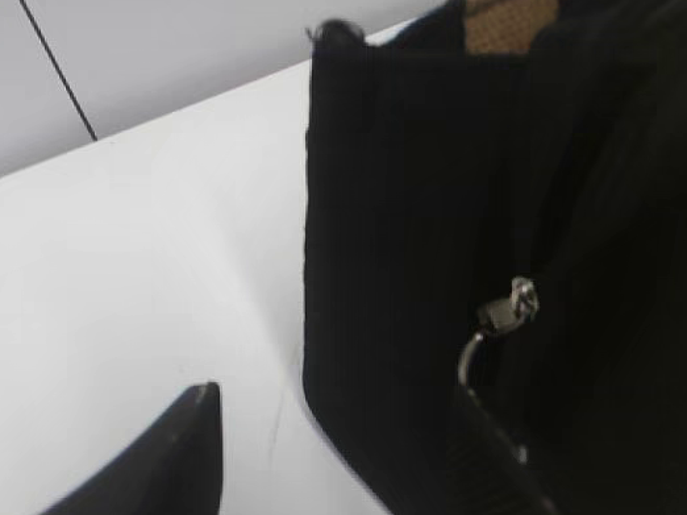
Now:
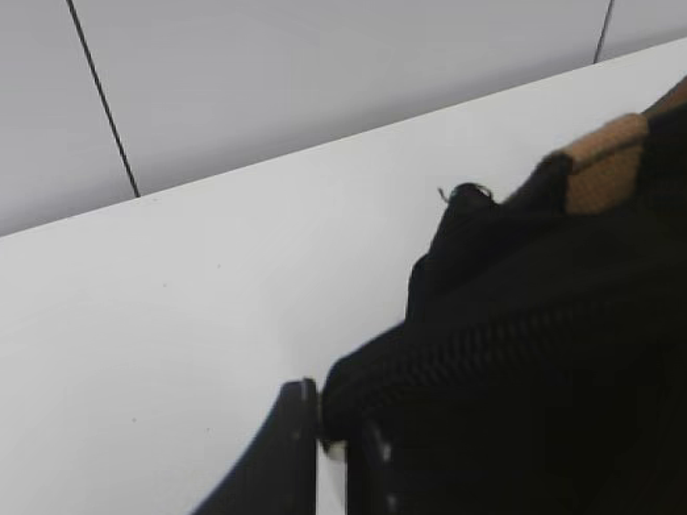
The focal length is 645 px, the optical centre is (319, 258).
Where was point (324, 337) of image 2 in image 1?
[290, 266]
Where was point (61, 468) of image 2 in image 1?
[20, 426]
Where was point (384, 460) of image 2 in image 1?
on the gripper
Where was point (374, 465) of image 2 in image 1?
on the gripper
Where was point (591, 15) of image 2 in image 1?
out of view
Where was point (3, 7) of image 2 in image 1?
out of view
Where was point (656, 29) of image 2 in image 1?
out of view
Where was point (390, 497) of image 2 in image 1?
on the gripper
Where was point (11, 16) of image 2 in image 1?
out of view
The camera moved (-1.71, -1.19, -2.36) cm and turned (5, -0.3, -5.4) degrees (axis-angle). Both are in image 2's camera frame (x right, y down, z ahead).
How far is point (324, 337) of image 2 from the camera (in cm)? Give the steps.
In image 1: (290, 266)
Lens distortion: small
Corrected for the turn = (290, 266) rotated by (-5, 0.3, 5.4) degrees = (290, 320)
Shift in x = 290 - 324 = -34 px
Pixels from centre = 290 - 319 = -29 px
Depth = (focal length * move right - pixels from centre * move ahead) / shift = (645 * (-1.71) - (-29) * (-2.36)) / (-34) = (-1102.95 - 68.44) / (-34) = -1171.39 / (-34) = 34.5 cm
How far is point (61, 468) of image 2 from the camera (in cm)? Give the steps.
In image 1: (20, 426)
Lens distortion: small
Corrected for the turn = (20, 426) rotated by (-5, 0.3, 5.4) degrees = (-1, 457)
Shift in x = -1 - 61 = -62 px
Pixels from centre = -1 - 319 = -320 px
Depth = (focal length * move right - pixels from centre * move ahead) / shift = (645 * (-1.71) - (-320) * (-2.36)) / (-62) = (-1102.95 - 755.2) / (-62) = -1858.15 / (-62) = 30.0 cm
